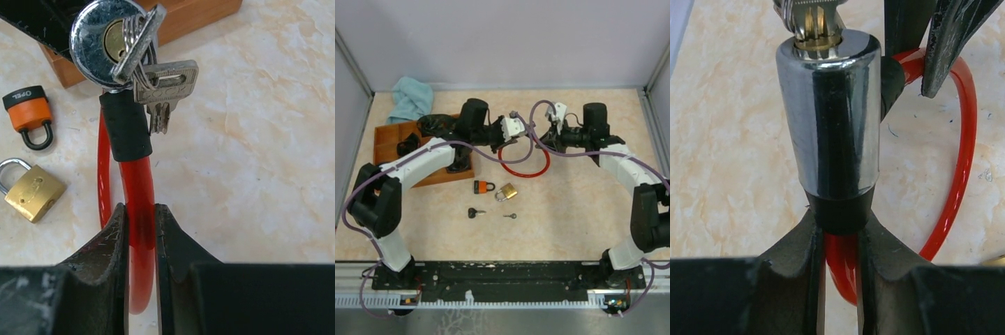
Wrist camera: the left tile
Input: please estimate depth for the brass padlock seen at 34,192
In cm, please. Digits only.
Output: 29.3
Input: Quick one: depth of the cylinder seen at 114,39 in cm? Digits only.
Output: 9.7
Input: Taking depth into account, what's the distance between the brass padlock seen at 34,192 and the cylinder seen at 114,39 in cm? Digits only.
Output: 23.7
